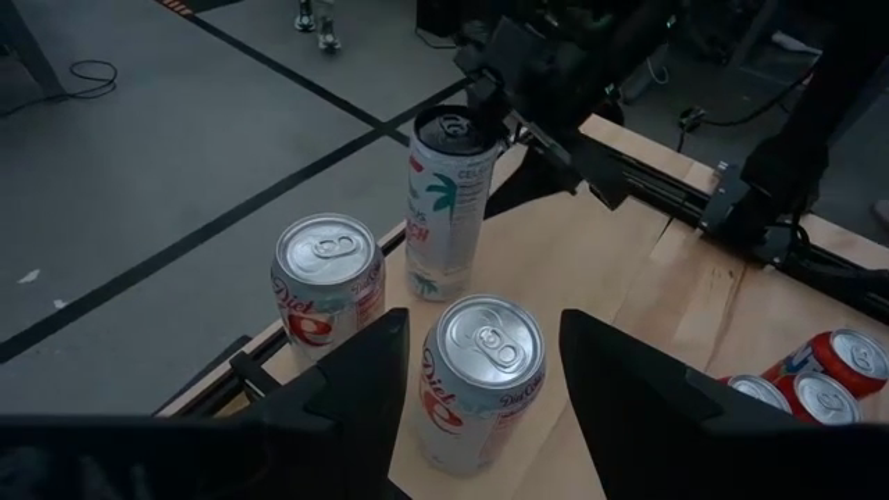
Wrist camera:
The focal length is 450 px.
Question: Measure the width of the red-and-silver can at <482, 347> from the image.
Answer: Close to 6.0 centimeters.

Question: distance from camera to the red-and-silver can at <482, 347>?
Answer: It's roughly 21.9 centimeters from the lens.

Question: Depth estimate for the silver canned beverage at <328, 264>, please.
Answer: It's about 24.2 centimeters away.

